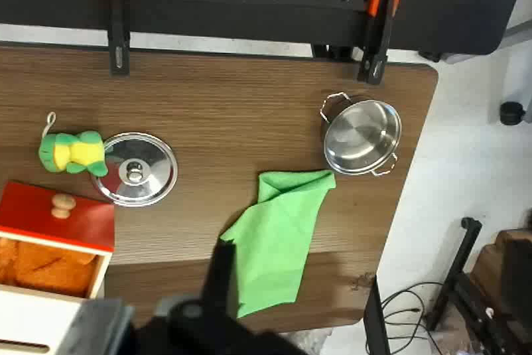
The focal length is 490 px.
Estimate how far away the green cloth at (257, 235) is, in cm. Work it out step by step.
Physical span ≈ 11.5 cm
Edge pixels: (228, 225), (308, 253)
Apparent span = sqrt((308 - 228)^2 + (253 - 225)^2) = 85 px
Distance from the camera = focal length * physical span / apparent span = 490 * 11.5 / 85 = 66.3 cm
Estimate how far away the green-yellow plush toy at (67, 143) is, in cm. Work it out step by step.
Physical span ≈ 6.0 cm
Edge pixels: (41, 141), (103, 146)
Apparent span = sqrt((103 - 41)^2 + (146 - 141)^2) = 62 px
Distance from the camera = focal length * physical span / apparent span = 490 * 6.0 / 62 = 47.4 cm
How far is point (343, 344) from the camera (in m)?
1.80
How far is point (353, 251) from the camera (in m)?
0.71
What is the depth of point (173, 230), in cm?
61.7
